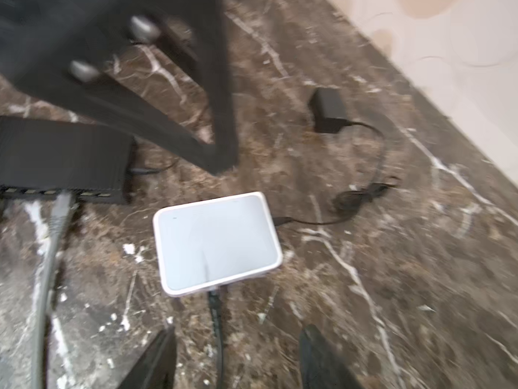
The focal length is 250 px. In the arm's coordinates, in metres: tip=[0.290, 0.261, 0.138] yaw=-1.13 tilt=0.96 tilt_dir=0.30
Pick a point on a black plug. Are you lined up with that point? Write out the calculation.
Black plug: pixel (214, 300)
Going straight down, the gripper lands at: (205, 338)
Error right in the image ≈ 0.005 m
Error up in the image ≈ 0.027 m
Image right, in the arm's axes = (cos(yaw), sin(yaw)) = (cos(-1.13), sin(-1.13)) = (0.427, -0.904)
Image up, in the arm's axes = (-sin(yaw), cos(yaw)) = (0.904, 0.427)
Move = error right * image right + error up * image up = 0.005 * (0.427, -0.904) + 0.027 * (0.904, 0.427) = (0.027, 0.007) m
New position = tip + move = (0.290, 0.261) + (0.027, 0.007) = (0.317, 0.268) m
Distance to move = sqrt(0.027^2 + 0.007^2) = 0.028 m
Lined up (within 0.02 m)? 0.028 >= 0.02, so no
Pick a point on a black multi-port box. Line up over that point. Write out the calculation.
Black multi-port box: pixel (34, 159)
Going straight down, the gripper lands at: (205, 338)
Error right in the image ≈ -0.154 m
Error up in the image ≈ 0.126 m
Image right, in the arm's axes = (cos(yaw), sin(yaw)) = (cos(-1.13), sin(-1.13)) = (0.427, -0.904)
Image up, in the arm's axes = (-sin(yaw), cos(yaw)) = (0.904, 0.427)
Move = error right * image right + error up * image up = -0.154 * (0.427, -0.904) + 0.126 * (0.904, 0.427) = (0.048, 0.193) m
New position = tip + move = (0.290, 0.261) + (0.048, 0.193) = (0.338, 0.454) m
Distance to move = sqrt(0.048^2 + 0.193^2) = 0.199 m
Lined up already (within 0.02 m)? 0.199 >= 0.02, so no
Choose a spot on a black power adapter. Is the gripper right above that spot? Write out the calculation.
Black power adapter: pixel (327, 109)
Going straight down, the gripper lands at: (205, 338)
Error right in the image ≈ 0.133 m
Error up in the image ≈ 0.233 m
Image right, in the arm's axes = (cos(yaw), sin(yaw)) = (cos(-1.13), sin(-1.13)) = (0.427, -0.904)
Image up, in the arm's axes = (-sin(yaw), cos(yaw)) = (0.904, 0.427)
Move = error right * image right + error up * image up = 0.133 * (0.427, -0.904) + 0.233 * (0.904, 0.427) = (0.267, -0.021) m
New position = tip + move = (0.290, 0.261) + (0.267, -0.021) = (0.557, 0.240) m
Distance to move = sqrt(0.267^2 + (-0.021)^2) = 0.268 m
Lined up (within 0.02 m)? 0.268 >= 0.02, so no
